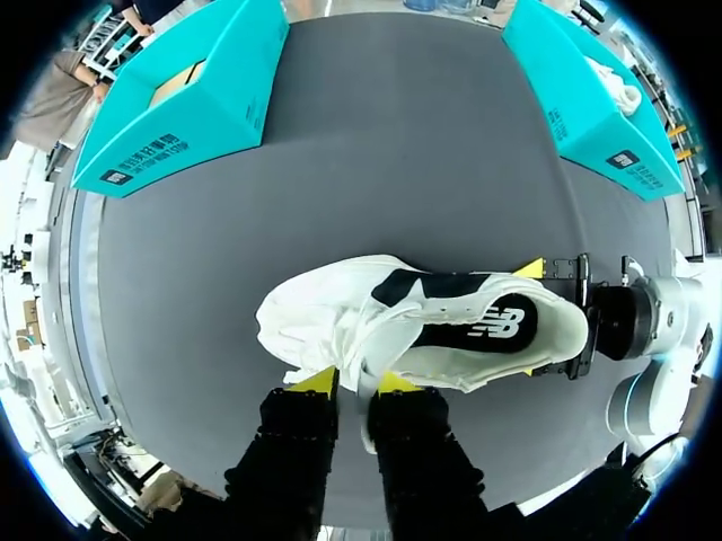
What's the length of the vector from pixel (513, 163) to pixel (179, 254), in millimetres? They're about 454 mm apart.
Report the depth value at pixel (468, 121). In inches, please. I'd say 8.9 in.
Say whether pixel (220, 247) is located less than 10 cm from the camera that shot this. Nope
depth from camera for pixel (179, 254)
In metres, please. 0.265 m, roughly.
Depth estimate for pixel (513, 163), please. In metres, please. The camera is 0.222 m from pixel (513, 163).
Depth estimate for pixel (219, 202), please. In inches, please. I'd say 10.1 in.
